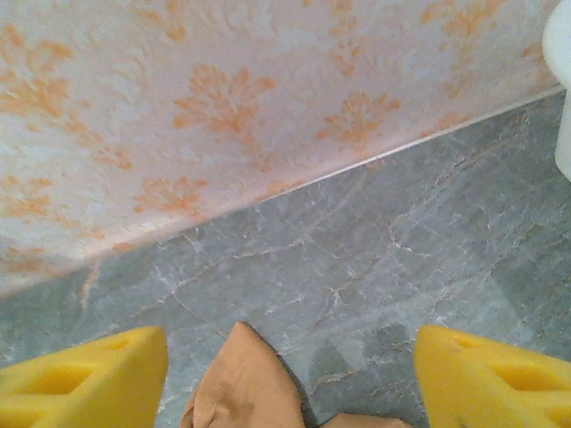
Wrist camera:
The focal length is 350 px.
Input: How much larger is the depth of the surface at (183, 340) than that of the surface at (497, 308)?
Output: Taking the surface at (497, 308) as the reference, the surface at (183, 340) is farther away by 4 centimetres.
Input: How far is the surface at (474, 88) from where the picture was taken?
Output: Seen from the camera, the surface at (474, 88) lies at a depth of 24 centimetres.
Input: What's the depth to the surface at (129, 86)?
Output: The surface at (129, 86) lies at roughly 16 centimetres from the camera.
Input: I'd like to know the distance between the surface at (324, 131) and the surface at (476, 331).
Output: The actual distance between the surface at (324, 131) and the surface at (476, 331) is close to 16 centimetres.
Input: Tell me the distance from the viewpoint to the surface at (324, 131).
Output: The surface at (324, 131) has a depth from the camera of 24 centimetres.
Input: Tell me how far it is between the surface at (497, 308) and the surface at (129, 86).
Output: The surface at (497, 308) and the surface at (129, 86) are 24 centimetres apart.
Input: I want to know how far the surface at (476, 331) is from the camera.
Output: The image puts the surface at (476, 331) at a depth of 21 centimetres.
